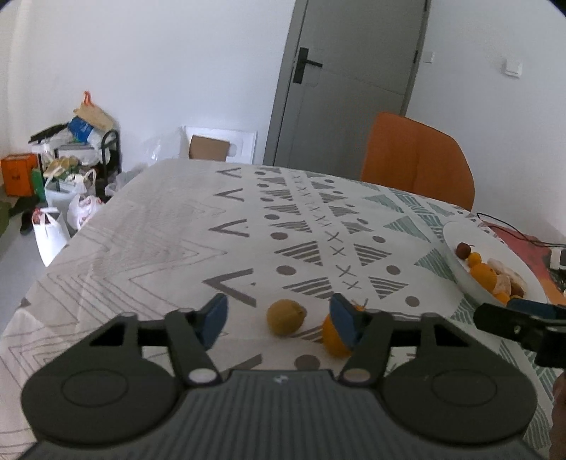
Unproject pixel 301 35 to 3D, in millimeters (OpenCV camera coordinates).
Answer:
(122, -1186, 1221)

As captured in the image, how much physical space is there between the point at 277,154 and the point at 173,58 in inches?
36.47

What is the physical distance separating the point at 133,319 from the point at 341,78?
5.590 feet

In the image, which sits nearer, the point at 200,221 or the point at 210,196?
the point at 200,221

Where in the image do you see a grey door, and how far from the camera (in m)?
[347, 84], 1.415 m

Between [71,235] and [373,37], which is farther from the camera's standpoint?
[373,37]

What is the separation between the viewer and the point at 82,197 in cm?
114.3

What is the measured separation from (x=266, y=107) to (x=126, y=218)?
4.719 ft

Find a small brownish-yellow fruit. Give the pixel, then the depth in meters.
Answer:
(284, 317), 0.178 meters

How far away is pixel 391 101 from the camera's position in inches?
58.40

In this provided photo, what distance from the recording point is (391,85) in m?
1.42

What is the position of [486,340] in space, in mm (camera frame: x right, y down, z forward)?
(219, 110, 201)

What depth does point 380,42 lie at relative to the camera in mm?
1253

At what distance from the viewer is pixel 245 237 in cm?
27.1

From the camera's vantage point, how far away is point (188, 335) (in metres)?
0.08

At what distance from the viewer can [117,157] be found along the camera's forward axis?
1464mm

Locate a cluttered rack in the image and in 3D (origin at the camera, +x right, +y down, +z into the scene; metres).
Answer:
(67, 166), at (-1.359, -0.447, 1.224)

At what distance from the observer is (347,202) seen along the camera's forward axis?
0.40 m

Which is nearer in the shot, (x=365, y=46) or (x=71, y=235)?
(x=71, y=235)

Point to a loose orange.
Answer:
(334, 338)

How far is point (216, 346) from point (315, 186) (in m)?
0.33
